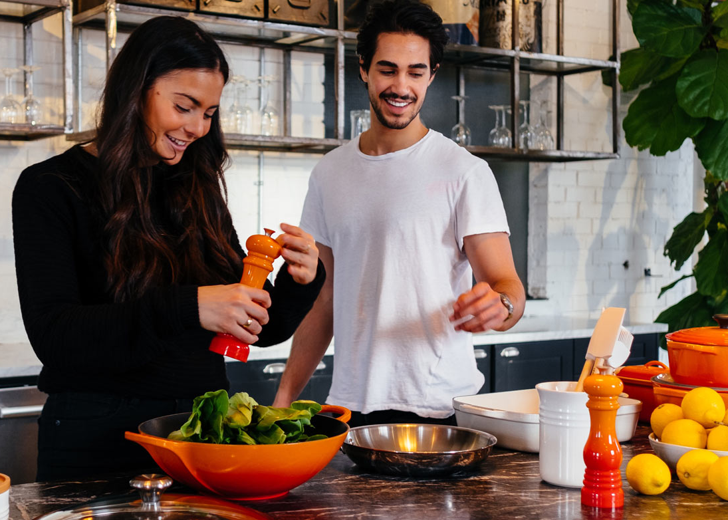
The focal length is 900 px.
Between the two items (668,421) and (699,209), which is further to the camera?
(699,209)

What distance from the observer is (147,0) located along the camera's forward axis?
3.60 meters

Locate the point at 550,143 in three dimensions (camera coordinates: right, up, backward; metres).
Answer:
(0.95, 0.60, -4.61)

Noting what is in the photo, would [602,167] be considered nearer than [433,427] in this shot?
No

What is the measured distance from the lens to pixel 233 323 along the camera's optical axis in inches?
60.7

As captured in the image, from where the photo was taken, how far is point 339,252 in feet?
8.16

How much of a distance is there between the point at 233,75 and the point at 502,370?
1.79 m

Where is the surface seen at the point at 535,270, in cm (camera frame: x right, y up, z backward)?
(98, -6, -516)

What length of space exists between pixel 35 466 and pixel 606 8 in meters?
3.97

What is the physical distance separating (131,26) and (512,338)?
2.20 m

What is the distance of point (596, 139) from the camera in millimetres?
5292

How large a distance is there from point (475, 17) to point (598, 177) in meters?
1.43

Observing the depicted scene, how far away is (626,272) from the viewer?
5425mm

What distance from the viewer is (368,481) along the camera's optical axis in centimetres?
157

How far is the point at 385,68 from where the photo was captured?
8.04ft

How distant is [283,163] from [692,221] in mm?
2034

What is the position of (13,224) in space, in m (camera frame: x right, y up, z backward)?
(-0.67, 0.07, -1.72)

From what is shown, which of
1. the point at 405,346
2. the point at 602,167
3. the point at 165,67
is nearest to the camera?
the point at 165,67

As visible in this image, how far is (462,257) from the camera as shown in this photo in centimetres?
238

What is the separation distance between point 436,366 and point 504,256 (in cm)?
33

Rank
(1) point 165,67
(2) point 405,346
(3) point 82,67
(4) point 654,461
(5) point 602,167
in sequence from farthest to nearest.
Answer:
(5) point 602,167 → (3) point 82,67 → (2) point 405,346 → (1) point 165,67 → (4) point 654,461

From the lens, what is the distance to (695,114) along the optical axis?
3.88 metres

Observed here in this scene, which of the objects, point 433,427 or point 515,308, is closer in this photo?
point 433,427
